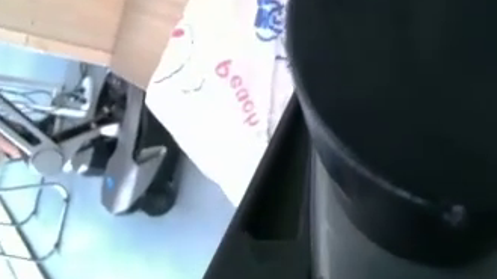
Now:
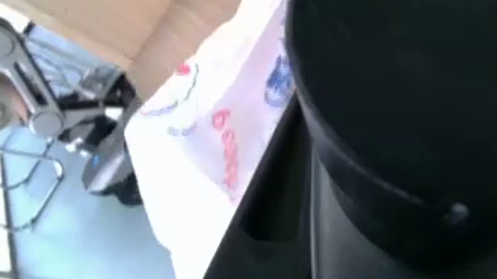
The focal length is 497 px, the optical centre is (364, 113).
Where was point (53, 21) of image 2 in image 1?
[25, 37]
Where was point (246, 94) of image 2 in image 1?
[241, 39]
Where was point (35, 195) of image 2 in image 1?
[48, 222]
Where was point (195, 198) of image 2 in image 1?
[227, 138]
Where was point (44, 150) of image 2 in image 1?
[41, 177]
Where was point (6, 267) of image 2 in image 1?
out of view
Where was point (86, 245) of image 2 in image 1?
[116, 250]
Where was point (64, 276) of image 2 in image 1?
out of view
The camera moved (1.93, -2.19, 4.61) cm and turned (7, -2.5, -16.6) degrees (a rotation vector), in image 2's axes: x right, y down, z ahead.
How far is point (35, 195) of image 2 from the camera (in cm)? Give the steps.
Same point in image 1: (48, 222)
Lens distortion: small
With the camera's turn undone = (48, 222) rotated by (-7, 2.5, 16.6) degrees = (44, 190)
Disparity in x = 44 - 35 = 9 px, too small to triangulate
Depth by eye ~ 269.5 cm
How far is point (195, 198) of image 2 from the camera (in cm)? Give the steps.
Same point in image 1: (227, 138)
Lens distortion: small
With the camera's turn undone = (227, 138) rotated by (-7, 2.5, 16.6) degrees = (239, 161)
Disparity in x = 239 - 195 = 44 px
Pixels from centre = 239 - 364 = -125 px
Depth = (focal length * move right - pixels from centre * move ahead) / disparity = (497 * 1.93 - (-125) * 4.61) / 44 = (959.21 - (-576.25)) / 44 = 1535.46 / 44 = 34.9 cm
